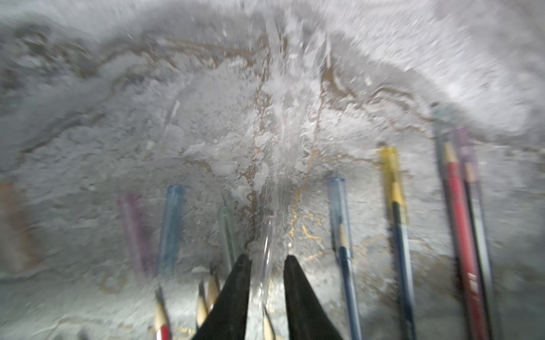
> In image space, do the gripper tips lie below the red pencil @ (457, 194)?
Yes.
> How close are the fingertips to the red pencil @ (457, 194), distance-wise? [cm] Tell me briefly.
Around 13.5 cm, I'd say.
